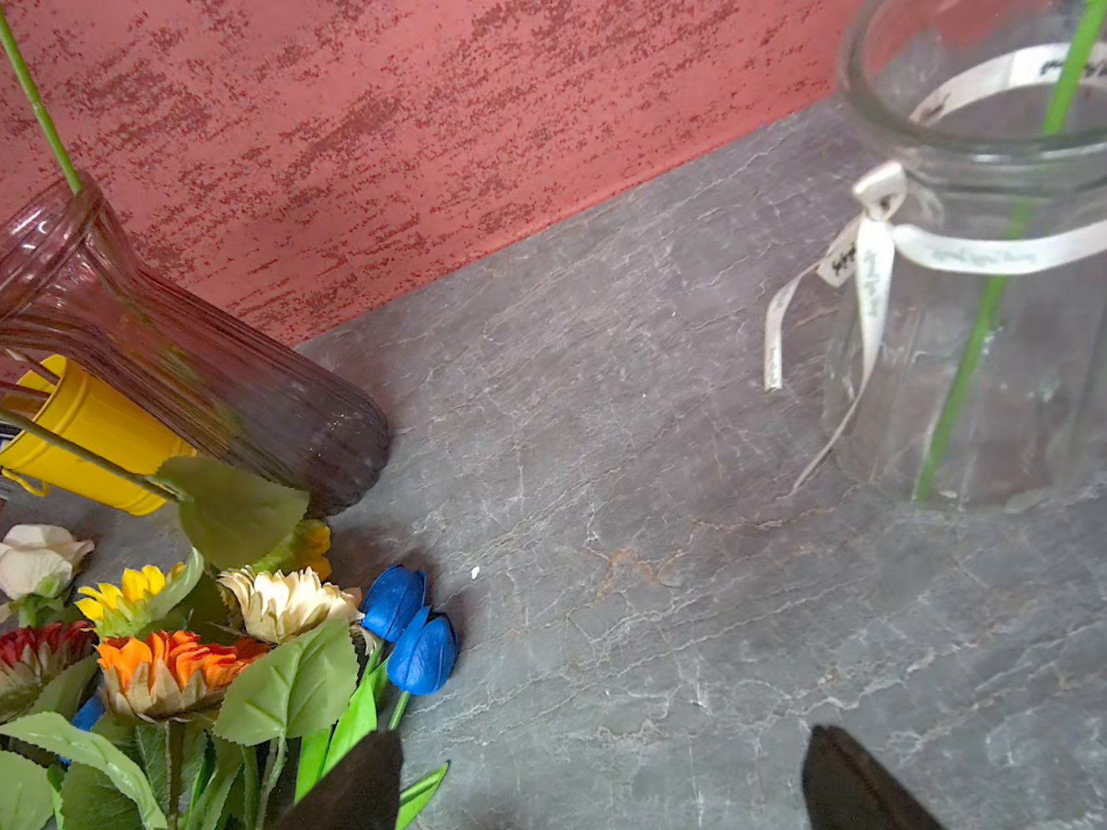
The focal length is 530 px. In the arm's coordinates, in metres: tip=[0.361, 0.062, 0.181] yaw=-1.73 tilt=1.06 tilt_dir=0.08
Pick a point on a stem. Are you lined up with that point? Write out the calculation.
Stem: pixel (57, 145)
Going straight down, the gripper lands at: (752, 792)
Gap right in the image ≈ -0.244 m
Gap up in the image ≈ 0.236 m
Image right, in the arm's axes = (cos(yaw), sin(yaw)) = (cos(-1.73), sin(-1.73)) = (-0.159, -0.987)
Image up, in the arm's axes = (-sin(yaw), cos(yaw)) = (0.987, -0.159)
Move = gap right × image right + gap up × image up = -0.244 × (-0.159, -0.987) + 0.236 × (0.987, -0.159) = (0.272, 0.203) m
Goal = tip + move = (0.361, 0.062) + (0.272, 0.203) = (0.633, 0.265) m
Distance to move = √(0.272² + 0.203²) = 0.339 m
Lined up (within 0.02 m)? 0.339 ≥ 0.02, so no
